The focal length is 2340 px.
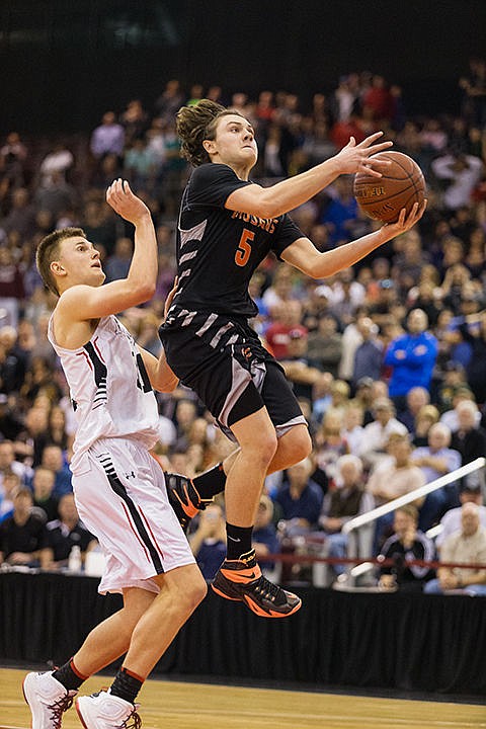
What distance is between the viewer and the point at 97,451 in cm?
927

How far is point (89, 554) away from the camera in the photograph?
1914cm

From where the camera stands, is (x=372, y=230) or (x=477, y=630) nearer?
(x=477, y=630)

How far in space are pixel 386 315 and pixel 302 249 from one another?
14.3m

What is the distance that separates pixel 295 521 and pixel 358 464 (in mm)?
783

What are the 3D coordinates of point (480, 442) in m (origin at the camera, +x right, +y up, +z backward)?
(2.04, -0.67, -20.06)

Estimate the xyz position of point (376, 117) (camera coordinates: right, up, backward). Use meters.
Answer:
(1.78, 3.29, -31.20)

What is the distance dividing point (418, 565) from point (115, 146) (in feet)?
60.0

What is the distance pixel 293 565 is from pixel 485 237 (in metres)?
7.66

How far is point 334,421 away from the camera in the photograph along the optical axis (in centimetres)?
2098

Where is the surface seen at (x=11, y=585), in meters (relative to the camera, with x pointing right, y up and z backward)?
(-1.83, -1.75, -18.53)

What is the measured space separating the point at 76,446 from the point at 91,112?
1127 inches

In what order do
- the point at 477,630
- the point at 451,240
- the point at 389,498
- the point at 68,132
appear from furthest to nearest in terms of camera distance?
the point at 68,132 → the point at 451,240 → the point at 389,498 → the point at 477,630

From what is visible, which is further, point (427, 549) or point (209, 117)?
point (427, 549)

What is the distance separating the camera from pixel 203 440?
20.7 meters

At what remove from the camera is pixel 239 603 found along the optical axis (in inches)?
694

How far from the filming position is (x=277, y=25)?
35.9 m

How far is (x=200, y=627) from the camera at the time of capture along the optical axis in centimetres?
1770

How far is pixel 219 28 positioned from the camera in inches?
1442

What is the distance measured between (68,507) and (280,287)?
652cm

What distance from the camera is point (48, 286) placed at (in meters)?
10.1

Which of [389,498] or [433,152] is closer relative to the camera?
[389,498]

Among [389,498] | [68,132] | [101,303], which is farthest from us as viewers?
[68,132]
